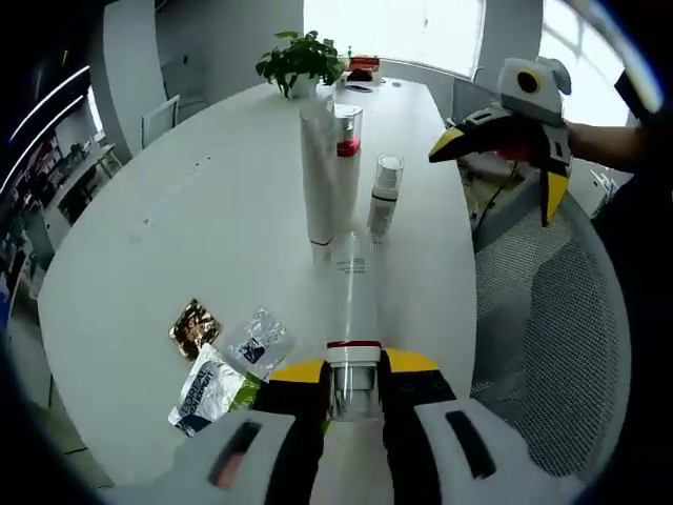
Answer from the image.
Were the two exactly the same model, which would appear tinier in this gripper's view, the small bottle at column 389, row 165 or the potted plant?
=> the potted plant
If this photo were converted to a disparity image with closer points shown lighter, which would be darker, the small bottle at column 389, row 165 or the potted plant?
=> the potted plant
With a dark bar growing down from the image's top, would the potted plant stay uncovered longer than the small bottle at column 389, row 165?
=> no
